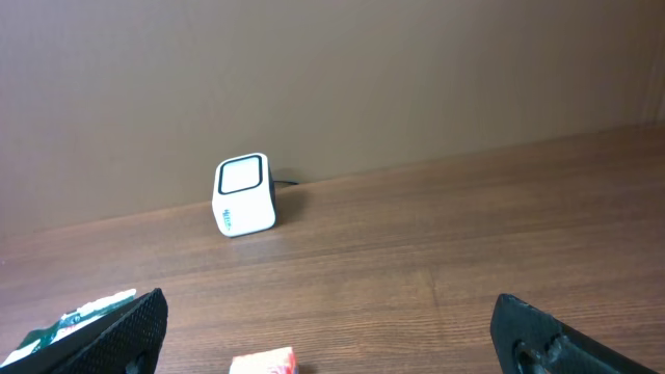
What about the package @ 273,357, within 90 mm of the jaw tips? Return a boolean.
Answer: false
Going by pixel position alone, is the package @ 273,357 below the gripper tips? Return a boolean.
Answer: true
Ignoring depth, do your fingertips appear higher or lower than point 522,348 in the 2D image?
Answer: higher
